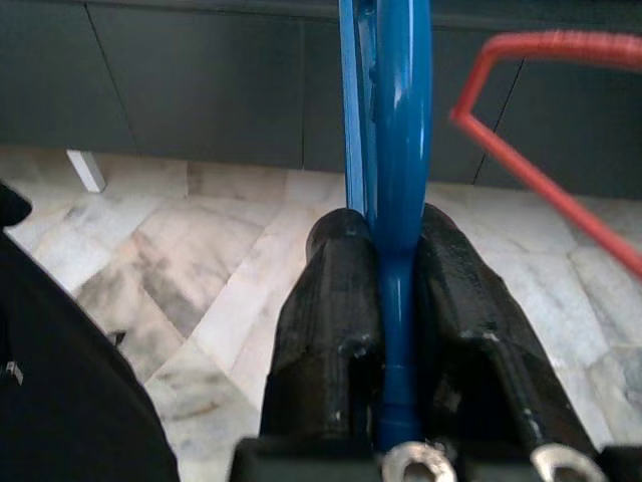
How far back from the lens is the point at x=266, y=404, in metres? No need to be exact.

around 0.06 metres

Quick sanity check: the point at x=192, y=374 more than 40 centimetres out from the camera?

yes

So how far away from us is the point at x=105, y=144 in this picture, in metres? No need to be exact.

around 0.90 metres

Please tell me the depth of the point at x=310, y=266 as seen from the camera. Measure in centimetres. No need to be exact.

around 7 centimetres

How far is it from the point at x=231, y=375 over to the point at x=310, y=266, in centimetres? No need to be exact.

around 82 centimetres

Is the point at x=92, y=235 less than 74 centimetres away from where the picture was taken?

no

